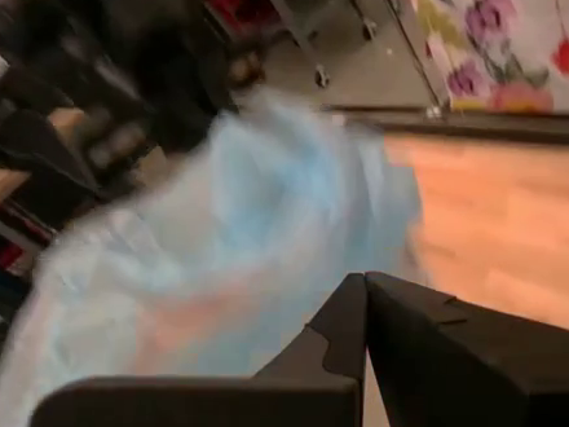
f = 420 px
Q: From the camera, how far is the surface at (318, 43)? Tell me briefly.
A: The depth is 12.7 feet.
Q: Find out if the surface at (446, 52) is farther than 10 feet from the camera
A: no
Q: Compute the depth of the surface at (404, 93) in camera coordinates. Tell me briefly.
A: Approximately 8.0 feet.
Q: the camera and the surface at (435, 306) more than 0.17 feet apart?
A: yes
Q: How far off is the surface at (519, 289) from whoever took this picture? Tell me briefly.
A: It's about 1.3 feet away.
